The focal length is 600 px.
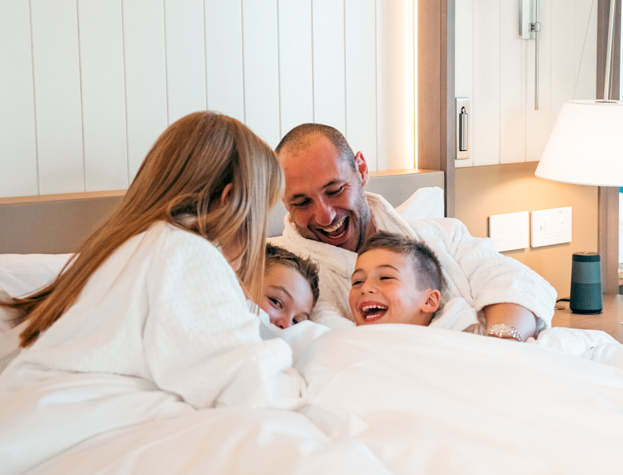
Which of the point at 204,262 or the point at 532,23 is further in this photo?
the point at 532,23

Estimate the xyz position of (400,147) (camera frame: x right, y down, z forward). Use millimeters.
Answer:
(315, -318, 2123)

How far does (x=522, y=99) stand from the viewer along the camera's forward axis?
7.63 ft

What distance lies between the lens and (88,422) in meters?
0.78

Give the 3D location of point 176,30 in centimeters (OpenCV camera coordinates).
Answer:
(-37, -57, 166)

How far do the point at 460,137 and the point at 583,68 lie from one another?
2.48 ft

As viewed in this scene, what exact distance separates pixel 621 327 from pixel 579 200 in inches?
30.6

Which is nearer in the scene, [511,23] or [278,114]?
[278,114]

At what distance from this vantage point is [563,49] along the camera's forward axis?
2395mm

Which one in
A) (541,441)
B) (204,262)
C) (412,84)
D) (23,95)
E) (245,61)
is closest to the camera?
(541,441)

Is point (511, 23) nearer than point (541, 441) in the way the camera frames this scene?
No

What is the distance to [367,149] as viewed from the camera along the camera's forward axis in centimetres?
205

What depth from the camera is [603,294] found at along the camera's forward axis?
2.38 m

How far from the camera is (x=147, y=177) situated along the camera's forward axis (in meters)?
1.01

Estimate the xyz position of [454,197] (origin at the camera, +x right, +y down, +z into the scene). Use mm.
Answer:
(496, -141, 2094)

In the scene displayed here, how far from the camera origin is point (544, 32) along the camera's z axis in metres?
2.34

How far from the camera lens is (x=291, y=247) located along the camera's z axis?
5.17ft

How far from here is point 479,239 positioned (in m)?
1.63

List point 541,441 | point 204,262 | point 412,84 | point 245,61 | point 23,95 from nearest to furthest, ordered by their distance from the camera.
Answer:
point 541,441 → point 204,262 → point 23,95 → point 245,61 → point 412,84

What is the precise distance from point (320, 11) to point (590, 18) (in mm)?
1251

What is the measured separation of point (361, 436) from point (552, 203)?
1897mm

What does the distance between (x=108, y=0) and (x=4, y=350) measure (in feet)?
3.16

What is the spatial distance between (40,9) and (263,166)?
848 mm
